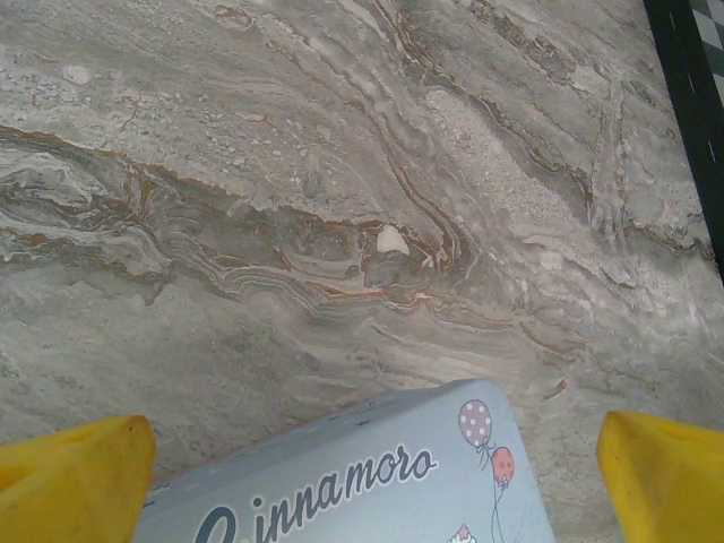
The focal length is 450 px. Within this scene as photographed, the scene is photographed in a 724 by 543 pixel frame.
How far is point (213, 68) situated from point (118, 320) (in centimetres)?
14.5

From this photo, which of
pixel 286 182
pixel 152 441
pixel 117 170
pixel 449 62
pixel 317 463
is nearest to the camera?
pixel 152 441

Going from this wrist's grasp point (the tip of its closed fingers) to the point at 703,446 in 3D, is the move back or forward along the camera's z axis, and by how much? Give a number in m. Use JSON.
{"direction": "back", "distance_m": 0.020}

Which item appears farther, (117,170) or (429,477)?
(117,170)

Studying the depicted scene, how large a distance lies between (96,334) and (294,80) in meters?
0.176

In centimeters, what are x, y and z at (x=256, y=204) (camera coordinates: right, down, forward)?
(-5.9, -3.6, 23.4)

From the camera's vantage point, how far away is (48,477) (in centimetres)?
6.6

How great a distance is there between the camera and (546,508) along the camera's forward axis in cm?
26.4

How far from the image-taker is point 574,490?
0.277 meters

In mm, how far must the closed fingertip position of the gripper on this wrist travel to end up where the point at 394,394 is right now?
130

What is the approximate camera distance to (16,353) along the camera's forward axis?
0.566 feet

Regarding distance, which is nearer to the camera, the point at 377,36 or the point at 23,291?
the point at 23,291

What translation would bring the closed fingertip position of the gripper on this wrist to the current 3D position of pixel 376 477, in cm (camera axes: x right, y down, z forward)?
(0.2, 3.3, 5.2)

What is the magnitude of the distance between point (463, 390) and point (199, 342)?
11.9 centimetres

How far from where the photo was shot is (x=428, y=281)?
10.61 inches

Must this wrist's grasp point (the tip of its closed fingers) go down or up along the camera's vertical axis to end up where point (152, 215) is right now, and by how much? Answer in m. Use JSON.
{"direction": "up", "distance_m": 0.062}

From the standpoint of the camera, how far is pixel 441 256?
0.279 metres

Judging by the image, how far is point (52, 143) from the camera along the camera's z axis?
19.8cm

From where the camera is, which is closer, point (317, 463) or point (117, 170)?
point (317, 463)

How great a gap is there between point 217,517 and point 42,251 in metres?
0.138

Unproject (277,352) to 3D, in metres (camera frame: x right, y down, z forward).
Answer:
(-0.044, 0.039, 0.218)

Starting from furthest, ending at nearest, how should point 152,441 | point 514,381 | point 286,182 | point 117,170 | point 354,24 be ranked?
point 354,24
point 514,381
point 286,182
point 117,170
point 152,441

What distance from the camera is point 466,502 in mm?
157

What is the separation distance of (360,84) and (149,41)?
123mm

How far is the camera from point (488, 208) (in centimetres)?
30.8

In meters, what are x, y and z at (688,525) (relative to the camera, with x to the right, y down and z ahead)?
(0.050, 0.040, 0.069)

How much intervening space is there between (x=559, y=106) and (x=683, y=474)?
0.374 metres
